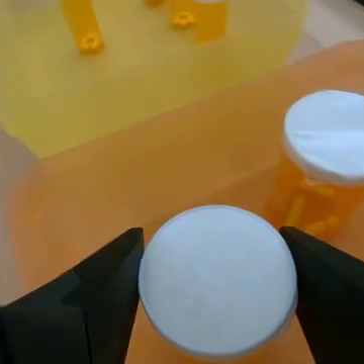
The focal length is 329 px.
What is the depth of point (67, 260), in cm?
18.0
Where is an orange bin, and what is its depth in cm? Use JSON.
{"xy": [207, 172], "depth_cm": 20.3}
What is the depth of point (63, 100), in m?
0.159
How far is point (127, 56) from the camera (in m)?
0.282
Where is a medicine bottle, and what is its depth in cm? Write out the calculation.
Position in the image: (219, 278)
Endpoints: (138, 282), (296, 282)
Apparent size = 296 − 138 = 158 px
True size ≈ 4.3 cm
Distance from the camera = focal length × true size / apparent size = 329 × 4.3 / 158 = 9.0 cm
